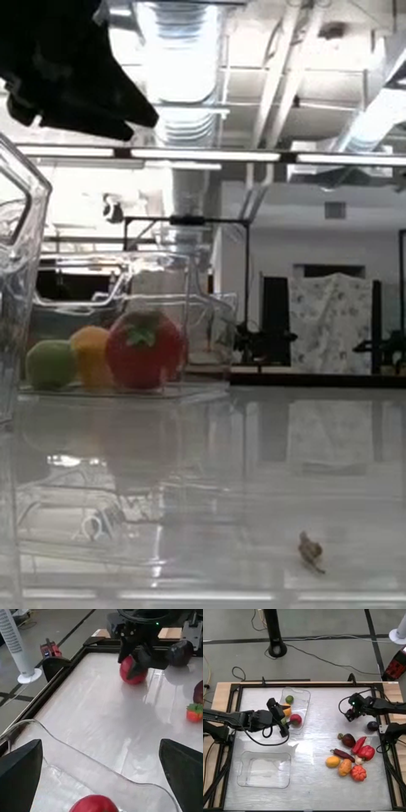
<question>Distance, please: fingertips to the small strawberry seen at column 195, row 712. Write numbers in words.</question>
<answer>Three hundred nineteen millimetres</answer>
